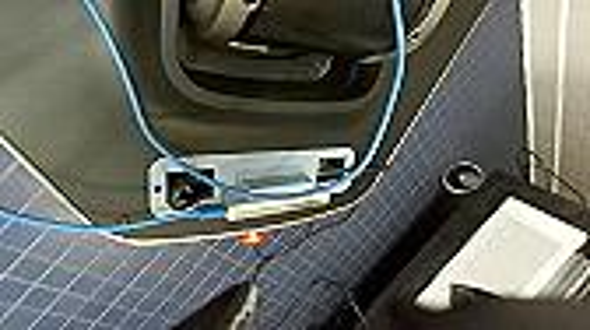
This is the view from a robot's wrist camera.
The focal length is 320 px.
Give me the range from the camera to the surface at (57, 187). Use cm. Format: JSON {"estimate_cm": 21.5}
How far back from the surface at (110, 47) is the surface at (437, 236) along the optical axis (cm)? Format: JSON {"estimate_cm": 81.2}
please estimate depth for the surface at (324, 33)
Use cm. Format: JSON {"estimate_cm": 21.1}
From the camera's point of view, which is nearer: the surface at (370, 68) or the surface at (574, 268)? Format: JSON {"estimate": "surface at (370, 68)"}
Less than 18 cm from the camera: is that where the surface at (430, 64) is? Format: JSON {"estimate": false}
